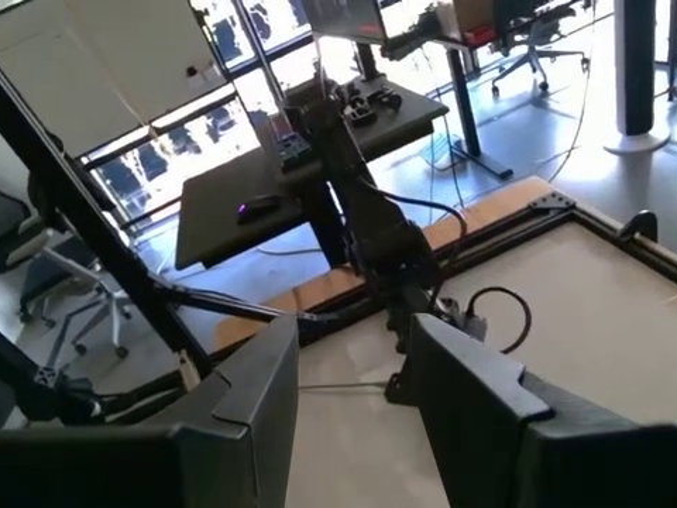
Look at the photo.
I want to know how far the spot at (560, 264) is from the camera. I need it in centimetres. Number only. 77.3
Distance, the spot at (302, 157) to the spot at (288, 408)? I need it in centimetres. Number only. 111.6
How much more depth does the spot at (114, 153) have than the spot at (257, 237)? I need it in centimetres. Number only. 205.2
What's the depth of the spot at (464, 308) in this frame? I need it in centimetres. Number only. 76.9
Is the spot at (302, 157) less than 260 centimeters from the camera? Yes or no? yes
quick check: the spot at (24, 223) or the spot at (288, 408) closer to cam? spot at (288, 408)
